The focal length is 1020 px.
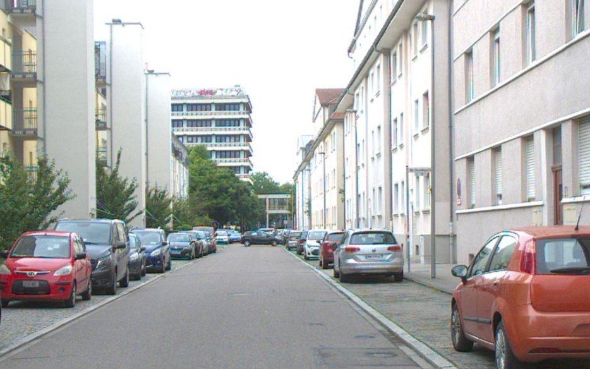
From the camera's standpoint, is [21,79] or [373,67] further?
[373,67]

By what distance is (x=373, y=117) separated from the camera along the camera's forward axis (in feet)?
184

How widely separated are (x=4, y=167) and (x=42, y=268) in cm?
2319

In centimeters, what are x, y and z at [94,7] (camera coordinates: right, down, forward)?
(-1066, -897, 5451)

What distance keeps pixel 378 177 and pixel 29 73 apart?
20.3 meters

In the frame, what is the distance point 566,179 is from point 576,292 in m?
11.8

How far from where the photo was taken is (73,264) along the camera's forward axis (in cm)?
2172

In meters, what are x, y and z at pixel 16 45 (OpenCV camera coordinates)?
(-15.17, -7.17, 55.56)

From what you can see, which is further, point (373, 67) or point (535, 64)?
point (373, 67)

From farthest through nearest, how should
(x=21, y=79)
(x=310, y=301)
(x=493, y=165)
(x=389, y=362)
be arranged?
(x=21, y=79), (x=493, y=165), (x=310, y=301), (x=389, y=362)

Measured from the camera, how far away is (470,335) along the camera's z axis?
39.9ft

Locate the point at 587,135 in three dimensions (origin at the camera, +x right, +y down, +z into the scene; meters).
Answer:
(5.73, -0.91, 20.13)

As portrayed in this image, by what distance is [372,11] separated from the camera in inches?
2290

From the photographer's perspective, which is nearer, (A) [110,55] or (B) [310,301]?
(B) [310,301]

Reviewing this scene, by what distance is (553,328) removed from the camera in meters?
9.60

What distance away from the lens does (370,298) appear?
22.1m

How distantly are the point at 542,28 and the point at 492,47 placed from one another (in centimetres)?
522

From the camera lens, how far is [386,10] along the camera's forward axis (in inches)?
2044

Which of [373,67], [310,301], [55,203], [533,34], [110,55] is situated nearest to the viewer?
[310,301]

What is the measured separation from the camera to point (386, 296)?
74.7ft

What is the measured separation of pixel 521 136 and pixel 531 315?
15.4 meters

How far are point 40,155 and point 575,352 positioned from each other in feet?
149

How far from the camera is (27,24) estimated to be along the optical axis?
5475cm
